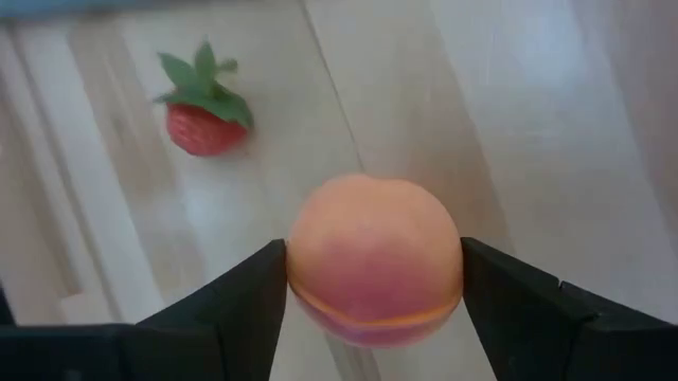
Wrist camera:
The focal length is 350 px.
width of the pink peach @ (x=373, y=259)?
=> The real width of the pink peach @ (x=373, y=259) is roughly 0.048 m.
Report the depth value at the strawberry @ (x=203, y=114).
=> In this image, the depth of the strawberry @ (x=203, y=114) is roughly 0.128 m.
